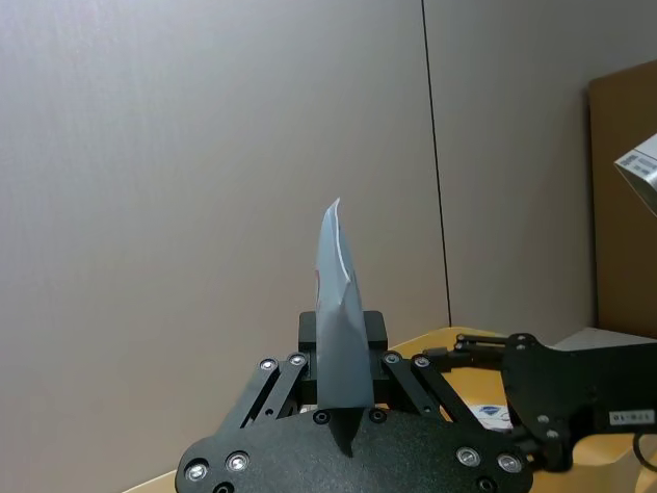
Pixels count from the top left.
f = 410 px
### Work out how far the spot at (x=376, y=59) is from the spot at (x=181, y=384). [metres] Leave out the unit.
0.455

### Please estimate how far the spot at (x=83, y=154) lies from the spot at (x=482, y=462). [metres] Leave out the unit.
0.386

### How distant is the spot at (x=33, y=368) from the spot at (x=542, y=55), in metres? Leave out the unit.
0.870

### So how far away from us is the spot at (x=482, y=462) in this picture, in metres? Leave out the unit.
0.102

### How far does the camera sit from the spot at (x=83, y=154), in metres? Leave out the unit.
0.358

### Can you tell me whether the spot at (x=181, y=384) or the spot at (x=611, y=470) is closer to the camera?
spot at (x=611, y=470)

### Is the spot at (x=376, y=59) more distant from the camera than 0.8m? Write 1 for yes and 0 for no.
0

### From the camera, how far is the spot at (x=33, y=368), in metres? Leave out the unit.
0.344

